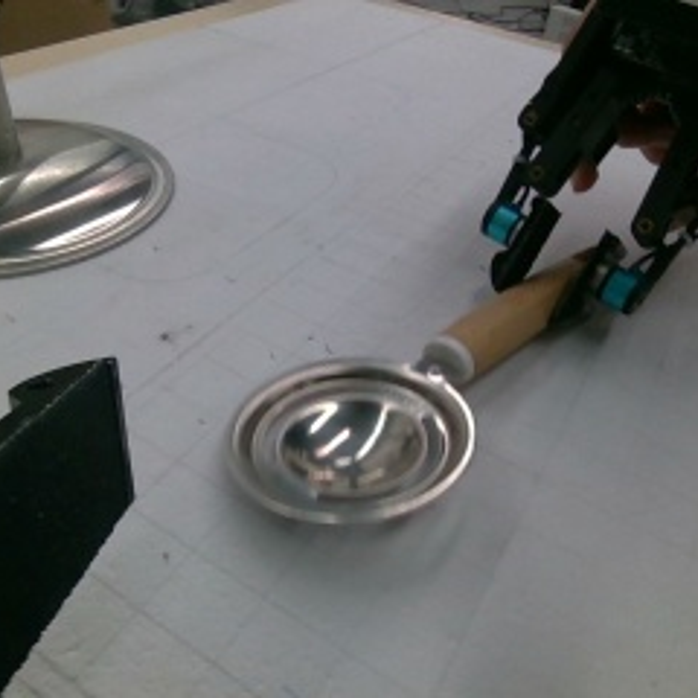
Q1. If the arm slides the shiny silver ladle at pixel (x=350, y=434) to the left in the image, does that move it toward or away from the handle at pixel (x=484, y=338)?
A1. away from

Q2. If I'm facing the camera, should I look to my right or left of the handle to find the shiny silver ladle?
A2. right

